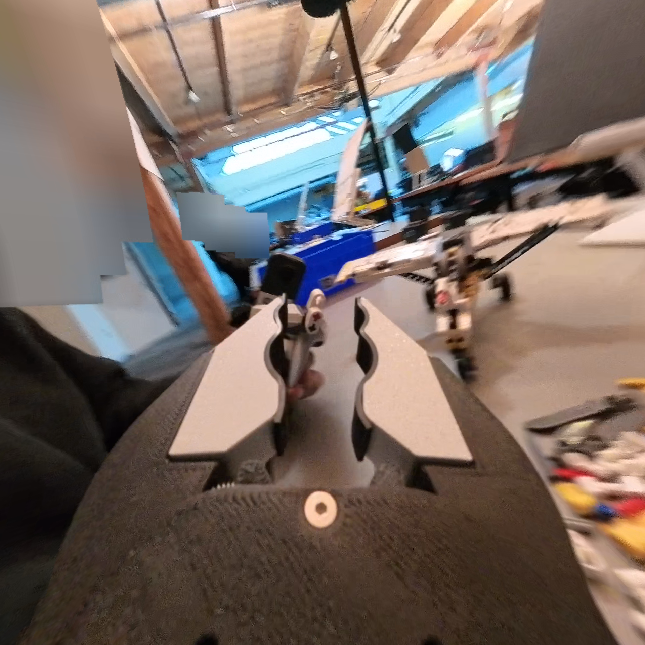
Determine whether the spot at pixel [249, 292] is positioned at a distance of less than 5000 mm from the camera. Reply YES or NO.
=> YES
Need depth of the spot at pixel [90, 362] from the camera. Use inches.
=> 12.9 in
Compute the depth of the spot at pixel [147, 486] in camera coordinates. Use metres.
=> 0.057 m
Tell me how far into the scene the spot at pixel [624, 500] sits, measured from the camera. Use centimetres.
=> 12.8 cm
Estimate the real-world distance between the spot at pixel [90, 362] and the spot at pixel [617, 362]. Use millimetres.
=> 518 mm
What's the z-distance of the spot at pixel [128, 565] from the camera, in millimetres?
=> 43 mm
